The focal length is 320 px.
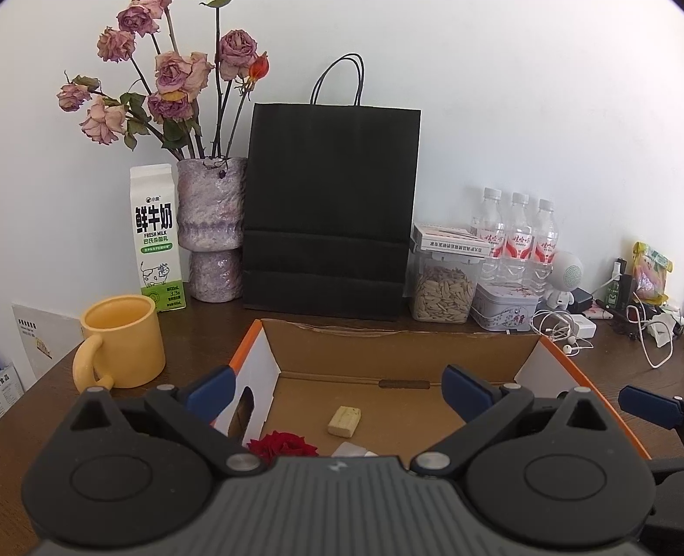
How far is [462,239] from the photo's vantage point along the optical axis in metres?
0.419

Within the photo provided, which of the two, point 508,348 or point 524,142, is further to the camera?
point 524,142

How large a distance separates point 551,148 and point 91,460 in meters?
0.741

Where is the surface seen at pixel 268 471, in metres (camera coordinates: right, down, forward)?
(-0.015, 0.038, 0.055)

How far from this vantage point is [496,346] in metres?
0.333

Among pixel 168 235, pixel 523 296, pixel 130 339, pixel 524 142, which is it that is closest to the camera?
pixel 130 339

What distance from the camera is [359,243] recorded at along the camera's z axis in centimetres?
48.2

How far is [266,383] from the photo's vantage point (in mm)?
303

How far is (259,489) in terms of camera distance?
49 mm

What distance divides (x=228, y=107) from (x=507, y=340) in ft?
1.889

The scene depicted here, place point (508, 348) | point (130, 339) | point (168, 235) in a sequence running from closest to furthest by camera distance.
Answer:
point (130, 339), point (508, 348), point (168, 235)

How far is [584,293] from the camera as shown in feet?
1.896

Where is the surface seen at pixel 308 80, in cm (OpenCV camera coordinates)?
(-5.8, -35.7, 50.5)

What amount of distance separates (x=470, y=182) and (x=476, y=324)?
0.261m

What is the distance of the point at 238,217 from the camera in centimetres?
49.1

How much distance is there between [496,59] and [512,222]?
0.330 meters

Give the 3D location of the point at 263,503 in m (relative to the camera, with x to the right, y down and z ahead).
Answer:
(-0.014, 0.039, 0.045)

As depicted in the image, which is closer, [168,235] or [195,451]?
[195,451]

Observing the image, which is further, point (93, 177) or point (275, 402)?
point (93, 177)

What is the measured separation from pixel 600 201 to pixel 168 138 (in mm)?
864

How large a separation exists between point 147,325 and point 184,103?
286 millimetres

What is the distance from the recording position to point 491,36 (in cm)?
45.7

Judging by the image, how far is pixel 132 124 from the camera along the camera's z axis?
1.237 ft
